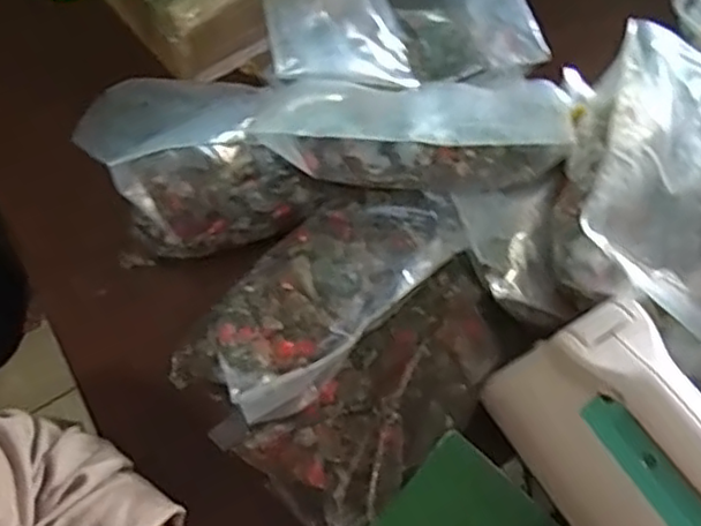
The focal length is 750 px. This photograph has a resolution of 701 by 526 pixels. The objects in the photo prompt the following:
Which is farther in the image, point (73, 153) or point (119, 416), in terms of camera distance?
point (73, 153)

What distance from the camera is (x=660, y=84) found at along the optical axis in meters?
0.413

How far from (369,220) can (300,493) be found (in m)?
0.156

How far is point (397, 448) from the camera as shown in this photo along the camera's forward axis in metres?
0.398

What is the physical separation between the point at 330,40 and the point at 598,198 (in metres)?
0.207

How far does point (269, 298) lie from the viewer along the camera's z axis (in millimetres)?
413

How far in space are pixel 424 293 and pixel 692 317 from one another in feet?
0.462

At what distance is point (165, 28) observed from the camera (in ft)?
1.574

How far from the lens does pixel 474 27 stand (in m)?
0.513

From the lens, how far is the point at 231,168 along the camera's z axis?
0.435 metres

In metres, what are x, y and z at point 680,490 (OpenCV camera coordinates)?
(0.149, 0.103, 0.334)

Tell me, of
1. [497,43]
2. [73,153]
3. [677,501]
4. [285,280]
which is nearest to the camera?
[677,501]

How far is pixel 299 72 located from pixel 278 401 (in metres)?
0.213

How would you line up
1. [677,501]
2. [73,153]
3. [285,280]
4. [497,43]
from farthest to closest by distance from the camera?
[73,153]
[497,43]
[285,280]
[677,501]

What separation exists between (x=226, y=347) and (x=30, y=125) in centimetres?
94.5

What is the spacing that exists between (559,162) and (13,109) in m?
0.963

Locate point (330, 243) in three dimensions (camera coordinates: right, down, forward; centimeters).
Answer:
(-1.1, -1.1, 42.9)

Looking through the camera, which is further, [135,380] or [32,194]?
[32,194]

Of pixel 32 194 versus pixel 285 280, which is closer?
pixel 285 280

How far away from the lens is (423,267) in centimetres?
41.2

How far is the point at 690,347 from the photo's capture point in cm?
38.2

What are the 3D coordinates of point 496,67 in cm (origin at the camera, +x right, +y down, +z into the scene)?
(9.9, -13.2, 50.3)

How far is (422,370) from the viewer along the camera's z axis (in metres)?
0.412
